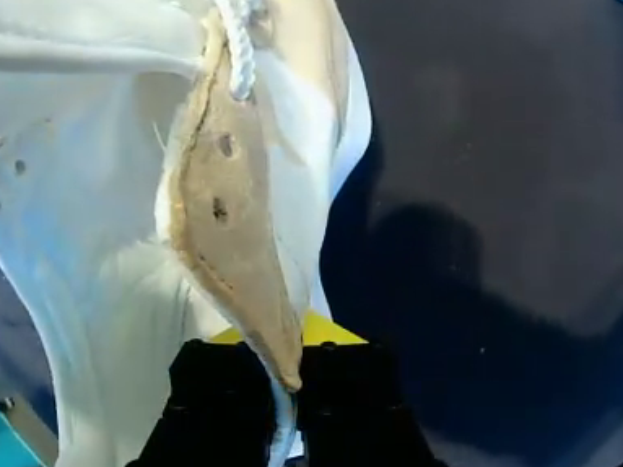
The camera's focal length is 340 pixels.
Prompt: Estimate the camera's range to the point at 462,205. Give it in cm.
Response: around 20.5 centimeters

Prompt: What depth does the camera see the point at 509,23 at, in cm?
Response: around 19.4 centimeters

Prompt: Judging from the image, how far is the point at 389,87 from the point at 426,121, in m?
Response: around 0.035 meters

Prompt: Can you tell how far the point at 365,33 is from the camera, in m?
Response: around 0.216 meters

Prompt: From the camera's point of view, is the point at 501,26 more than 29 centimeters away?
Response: no

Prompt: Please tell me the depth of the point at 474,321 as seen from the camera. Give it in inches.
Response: around 8.0 inches

